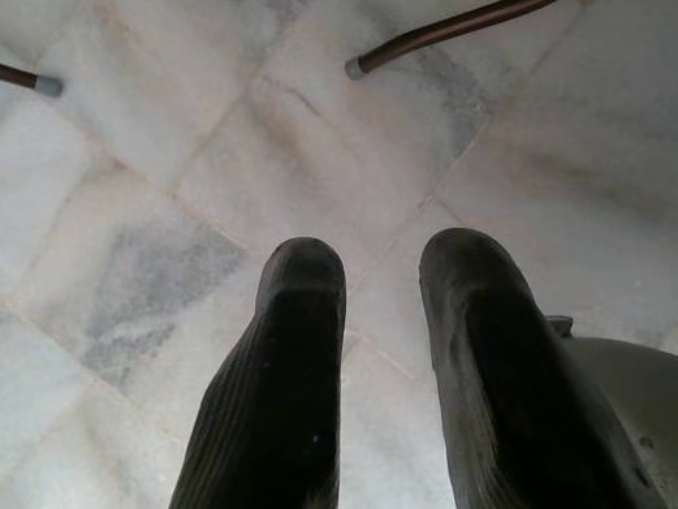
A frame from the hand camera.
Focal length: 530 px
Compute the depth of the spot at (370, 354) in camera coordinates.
Roughly 0.652 m from the viewpoint.

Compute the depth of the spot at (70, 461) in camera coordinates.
Roughly 0.704 m from the viewpoint.

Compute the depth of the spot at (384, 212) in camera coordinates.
Roughly 0.659 m from the viewpoint.

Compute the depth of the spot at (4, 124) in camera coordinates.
Roughly 0.748 m from the viewpoint.

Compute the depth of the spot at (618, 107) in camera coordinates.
Roughly 0.631 m from the viewpoint.

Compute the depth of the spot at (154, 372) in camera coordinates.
Roughly 0.690 m from the viewpoint.

